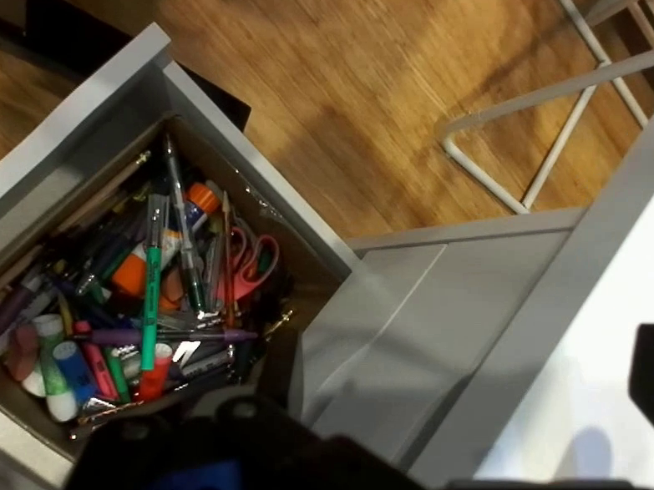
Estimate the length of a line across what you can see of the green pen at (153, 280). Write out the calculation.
Real size: about 13.2 cm
Opposite edges: (149, 369), (158, 193)
Size in the image = sqrt((158 - 149)^2 + (369 - 193)^2) = 176 px
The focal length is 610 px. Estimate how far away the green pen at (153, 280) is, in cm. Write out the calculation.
Distance = focal length * real size / size in the image = 610 * 13.2 / 176 = 45.8 cm
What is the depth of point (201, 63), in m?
0.896
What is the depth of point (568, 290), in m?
0.258
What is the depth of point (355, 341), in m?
0.393
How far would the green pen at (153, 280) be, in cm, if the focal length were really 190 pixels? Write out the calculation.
Distance = focal length * real size / size in the image = 190 * 13.2 / 176 = 14.2 cm
